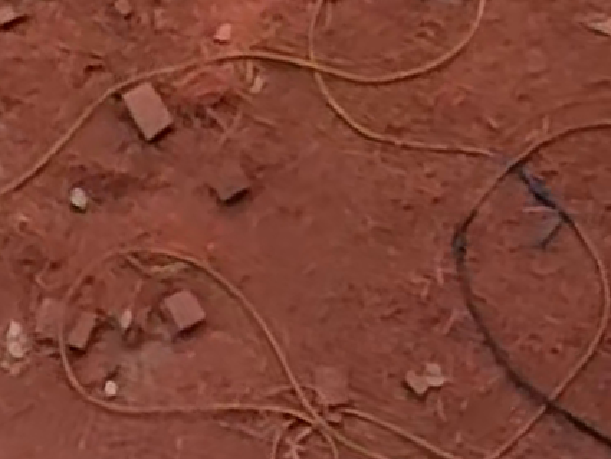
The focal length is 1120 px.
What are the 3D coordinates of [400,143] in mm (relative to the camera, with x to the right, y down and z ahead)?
(118, -106, 1391)

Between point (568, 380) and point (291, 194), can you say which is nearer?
point (568, 380)

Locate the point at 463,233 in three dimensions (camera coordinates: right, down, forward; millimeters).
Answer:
(189, 5, 1334)

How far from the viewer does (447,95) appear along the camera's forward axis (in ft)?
4.611

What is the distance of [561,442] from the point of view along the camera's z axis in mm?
1232

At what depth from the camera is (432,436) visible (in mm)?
1254

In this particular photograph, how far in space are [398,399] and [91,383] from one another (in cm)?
36.3

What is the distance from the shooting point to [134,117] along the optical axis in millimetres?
1434

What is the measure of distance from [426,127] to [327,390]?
1.153 feet

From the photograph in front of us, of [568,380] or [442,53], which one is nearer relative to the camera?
[568,380]

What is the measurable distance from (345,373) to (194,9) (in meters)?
0.520

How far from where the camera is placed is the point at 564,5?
1443mm

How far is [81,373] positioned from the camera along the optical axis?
1.337 meters

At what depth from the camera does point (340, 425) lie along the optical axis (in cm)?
127.6

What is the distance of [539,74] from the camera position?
4.601ft

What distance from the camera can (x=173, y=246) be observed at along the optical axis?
1.387 meters

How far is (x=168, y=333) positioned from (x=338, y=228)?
23.9cm

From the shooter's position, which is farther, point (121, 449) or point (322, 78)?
point (322, 78)

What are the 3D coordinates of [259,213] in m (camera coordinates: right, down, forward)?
(-0.056, -0.019, 1.383)

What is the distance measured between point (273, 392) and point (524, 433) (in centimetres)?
29.2

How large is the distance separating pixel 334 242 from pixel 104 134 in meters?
0.325
